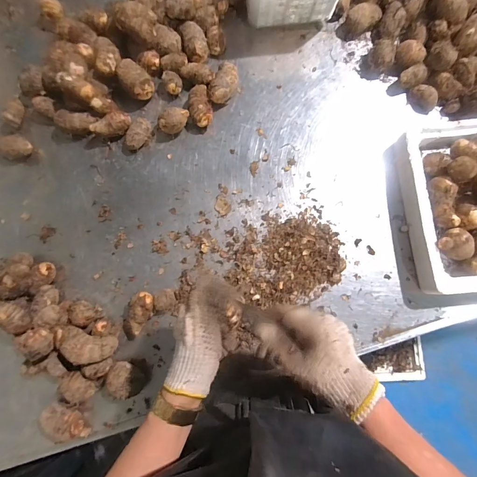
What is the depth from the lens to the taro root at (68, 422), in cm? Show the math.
Opposite edges: (39, 425), (91, 426)
Real size across the line of sight ~ 8.8 cm
Size in the image = sqrt((91 - 39)**2 + (426 - 425)**2) = 52 px
Focal length ~ 290 px
Distance from the camera = focal length * real size / size in the image = 290 * 8.8 / 52 = 49.1 cm
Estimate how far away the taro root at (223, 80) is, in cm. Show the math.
Opposite edges: (235, 65), (214, 104)
Real size across the line of sight ~ 8.9 cm
Size in the image = sqrt((235 - 214)**2 + (104 - 65)**2) = 44 px
Distance from the camera = focal length * real size / size in the image = 290 * 8.9 / 44 = 58.7 cm
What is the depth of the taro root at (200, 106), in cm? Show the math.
Opposite edges: (194, 86), (205, 128)
Real size across the line of sight ~ 8.7 cm
Size in the image = sqrt((205 - 194)**2 + (128 - 86)**2) = 43 px
Distance from the camera = focal length * real size / size in the image = 290 * 8.7 / 43 = 58.7 cm
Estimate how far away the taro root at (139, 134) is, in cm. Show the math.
Opposite edges: (138, 117), (138, 150)
Real size across the line of sight ~ 6.6 cm
Size in the image = 150 - 117 = 33 px
Distance from the camera = focal length * real size / size in the image = 290 * 6.6 / 33 = 58.0 cm
